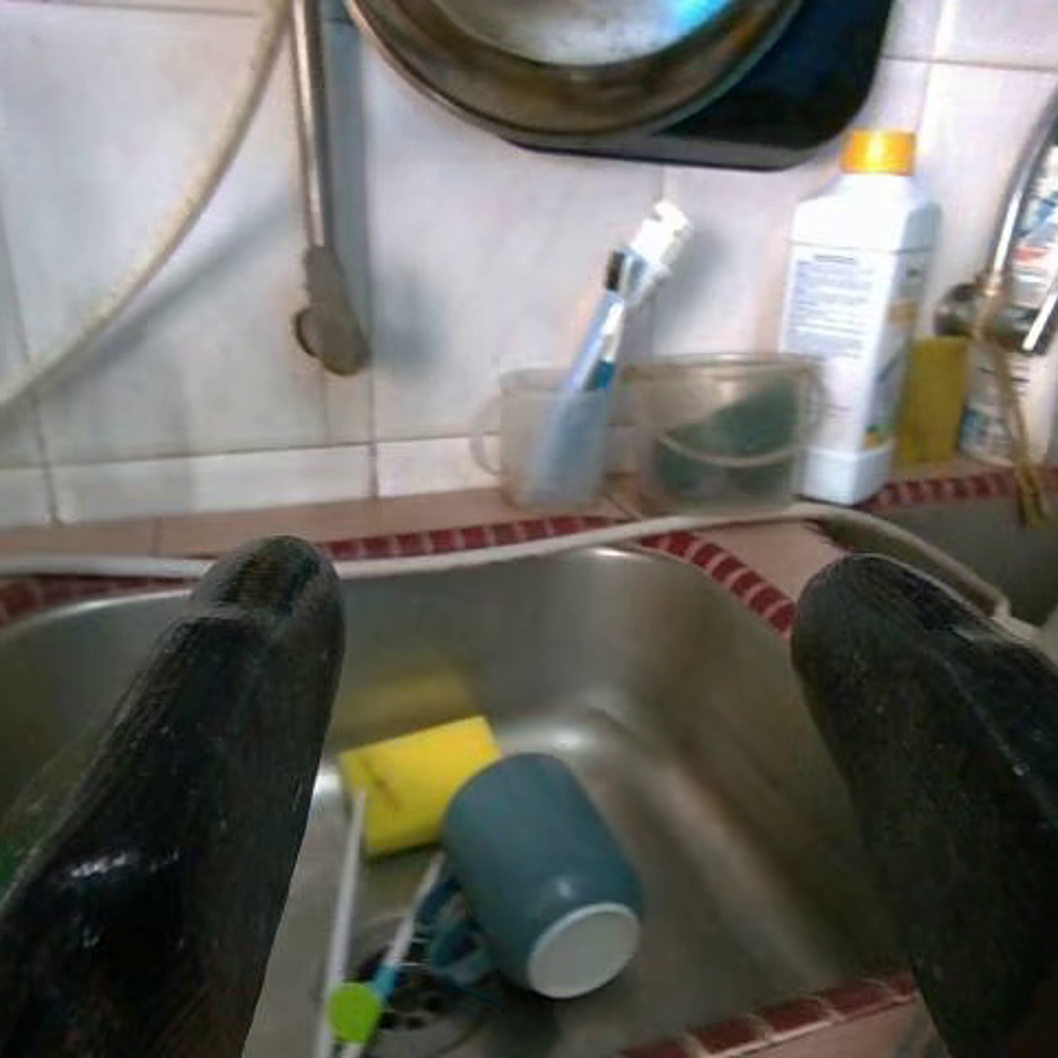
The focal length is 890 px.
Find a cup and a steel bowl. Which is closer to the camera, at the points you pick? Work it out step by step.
Cup: pixel (547, 876), depth ≈ 40.9 cm
Steel bowl: pixel (541, 71), depth ≈ 45.5 cm
Comparison: 40.9 < 45.5
Closer: cup
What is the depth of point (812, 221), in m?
0.54
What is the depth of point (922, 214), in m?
0.52
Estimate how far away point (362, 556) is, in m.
0.50
